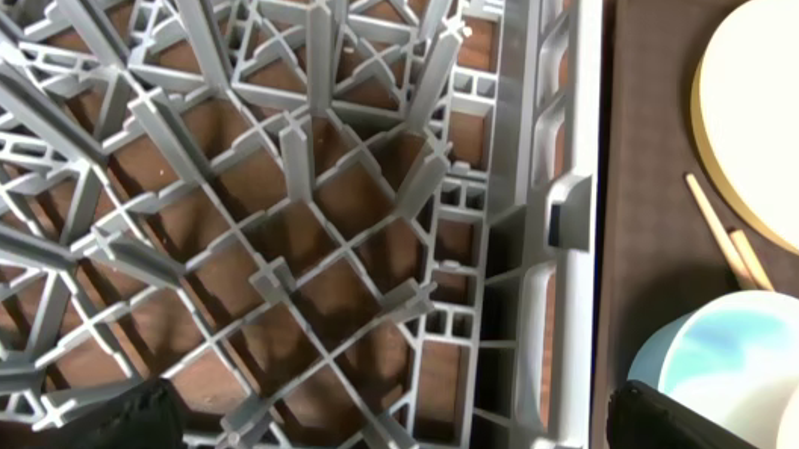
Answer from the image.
Centering the claw on the yellow plate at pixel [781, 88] means moving it 255mm right and 19mm up.
The axial distance from the jaws to the yellow plate is 257mm.
